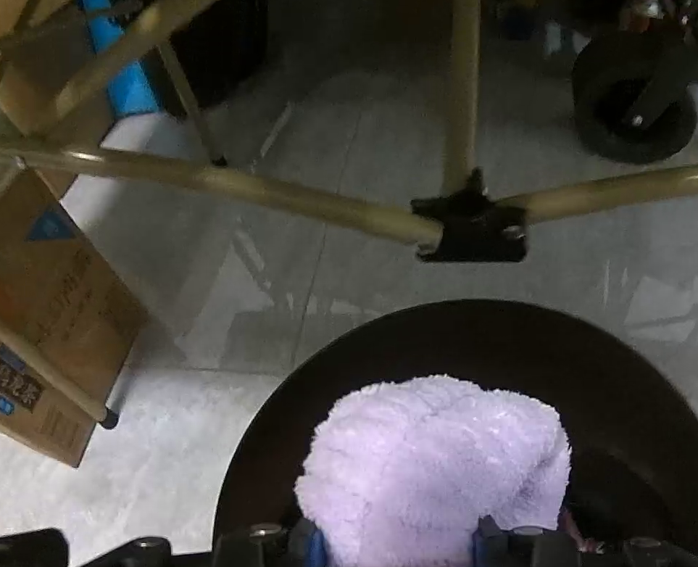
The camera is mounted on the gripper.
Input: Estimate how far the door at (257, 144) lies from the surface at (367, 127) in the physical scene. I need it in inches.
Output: no door visible
Input: How far away from the viewer does the round black bin at (672, 407) sit, in inches?
Output: 7.9
